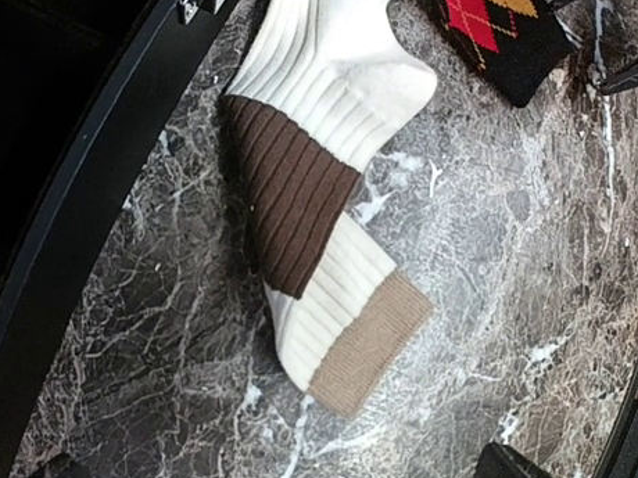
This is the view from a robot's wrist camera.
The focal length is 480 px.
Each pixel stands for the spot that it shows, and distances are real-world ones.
The straight-line distance between pixel (138, 324) and pixel (509, 108) is 21 cm.
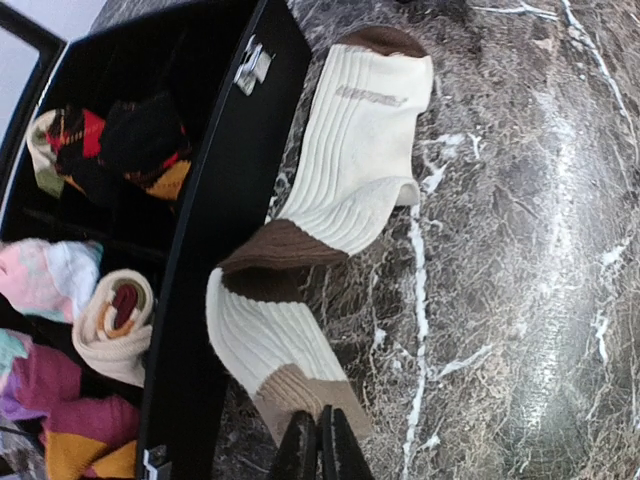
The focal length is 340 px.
The straight-line distance between pixel (290, 392) and pixel (433, 292) is 11 cm.
